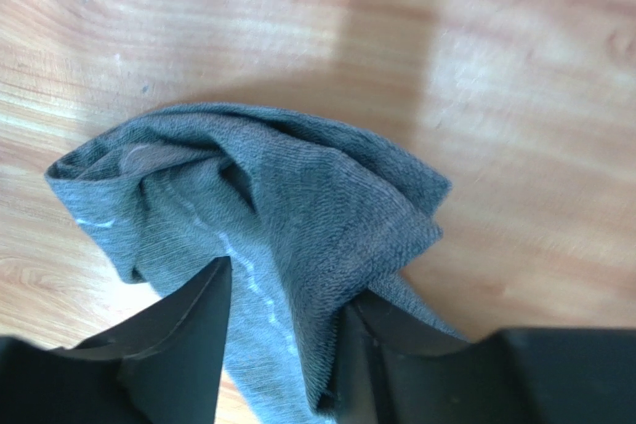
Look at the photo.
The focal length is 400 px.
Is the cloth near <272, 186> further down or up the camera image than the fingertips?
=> Up.
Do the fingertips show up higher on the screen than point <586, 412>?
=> Yes.
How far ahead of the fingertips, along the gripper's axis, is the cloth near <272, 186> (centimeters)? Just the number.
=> 1.3
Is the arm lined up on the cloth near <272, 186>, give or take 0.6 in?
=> No.
